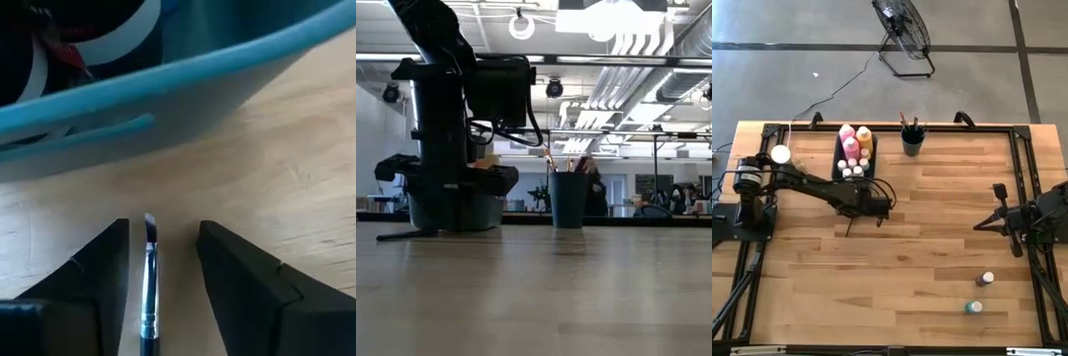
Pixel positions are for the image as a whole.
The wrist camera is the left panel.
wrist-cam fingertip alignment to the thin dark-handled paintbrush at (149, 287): 0.5 cm left, then 1.3 cm down
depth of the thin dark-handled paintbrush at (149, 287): 10.5 cm
